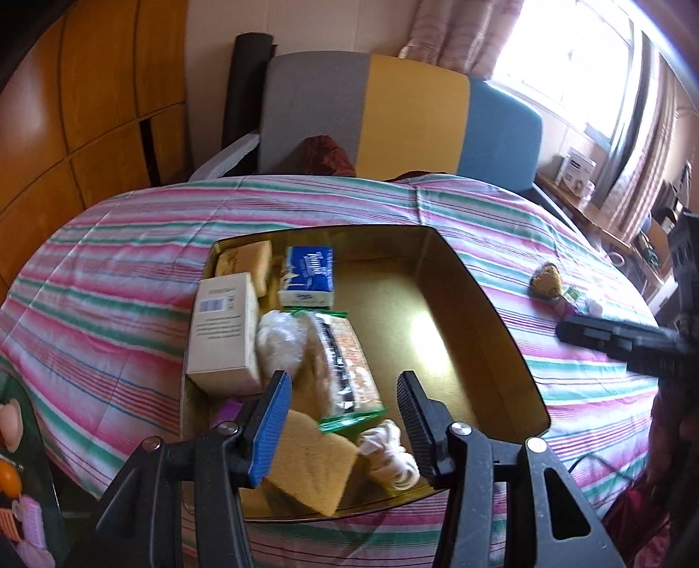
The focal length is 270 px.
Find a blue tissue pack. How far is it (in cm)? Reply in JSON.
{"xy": [308, 275], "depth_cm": 26.9}
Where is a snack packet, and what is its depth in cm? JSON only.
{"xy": [345, 363], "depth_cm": 20.7}
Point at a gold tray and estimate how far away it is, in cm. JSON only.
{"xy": [494, 315], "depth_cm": 23.5}
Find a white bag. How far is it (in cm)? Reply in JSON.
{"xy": [278, 341], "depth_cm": 21.3}
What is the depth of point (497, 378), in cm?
23.1
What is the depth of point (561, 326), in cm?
31.4
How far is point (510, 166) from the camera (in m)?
0.823
